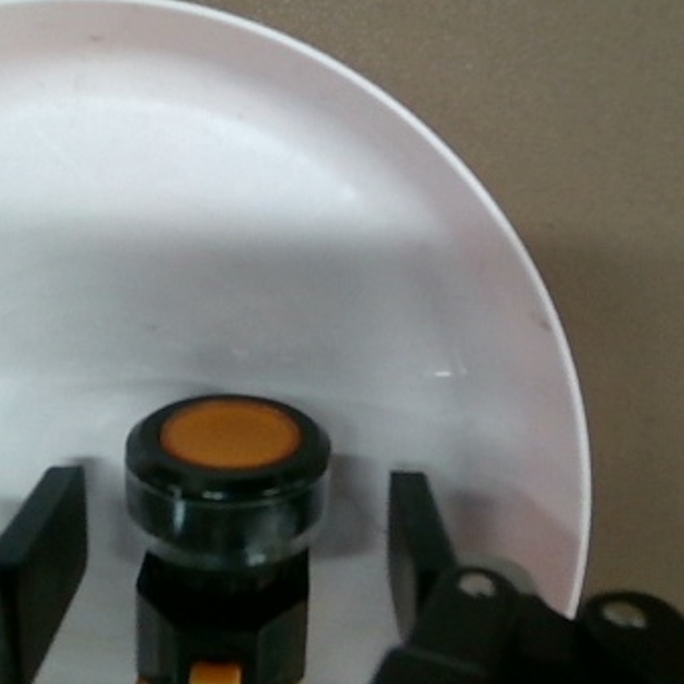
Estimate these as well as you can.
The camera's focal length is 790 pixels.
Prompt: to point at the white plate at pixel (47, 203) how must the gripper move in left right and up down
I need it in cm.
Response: left by 3.7cm / up by 6.5cm

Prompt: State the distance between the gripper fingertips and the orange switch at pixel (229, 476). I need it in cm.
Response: around 4.4cm

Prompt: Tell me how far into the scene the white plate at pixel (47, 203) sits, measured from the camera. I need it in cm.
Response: around 15.3cm

